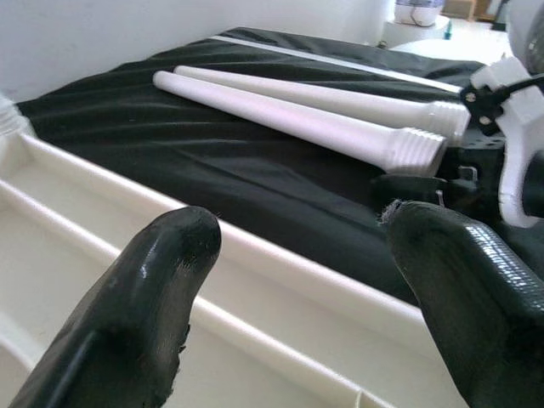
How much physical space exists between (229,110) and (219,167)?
0.129 meters

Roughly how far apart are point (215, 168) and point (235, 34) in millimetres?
586

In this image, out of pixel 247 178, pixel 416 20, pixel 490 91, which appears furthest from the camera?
pixel 416 20

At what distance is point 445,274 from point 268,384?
0.127 meters

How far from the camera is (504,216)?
9.83 inches

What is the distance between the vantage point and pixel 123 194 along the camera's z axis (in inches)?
11.57

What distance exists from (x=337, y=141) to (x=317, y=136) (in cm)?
2.8

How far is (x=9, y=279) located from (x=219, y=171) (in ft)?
0.647

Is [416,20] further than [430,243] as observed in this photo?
Yes

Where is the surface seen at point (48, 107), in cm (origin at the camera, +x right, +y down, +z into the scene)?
(-32.9, -14.0, 49.5)

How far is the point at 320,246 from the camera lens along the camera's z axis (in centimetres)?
25.8

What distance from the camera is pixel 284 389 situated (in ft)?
0.546

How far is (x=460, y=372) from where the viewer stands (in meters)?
0.068

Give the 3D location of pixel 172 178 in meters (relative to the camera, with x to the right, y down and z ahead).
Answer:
(-0.104, -0.026, 0.350)

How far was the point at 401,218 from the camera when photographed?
0.090 metres

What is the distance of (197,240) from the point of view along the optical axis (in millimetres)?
82

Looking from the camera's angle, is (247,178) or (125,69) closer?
(247,178)

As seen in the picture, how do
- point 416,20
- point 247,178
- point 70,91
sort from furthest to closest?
point 416,20, point 70,91, point 247,178

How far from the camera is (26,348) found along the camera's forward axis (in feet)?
0.658

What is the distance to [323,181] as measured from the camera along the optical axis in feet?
1.117

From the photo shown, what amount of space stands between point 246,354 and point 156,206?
0.499ft

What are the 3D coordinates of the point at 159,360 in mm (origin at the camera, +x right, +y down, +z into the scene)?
(-22, 29, 63)

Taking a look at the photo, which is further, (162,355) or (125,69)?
(125,69)
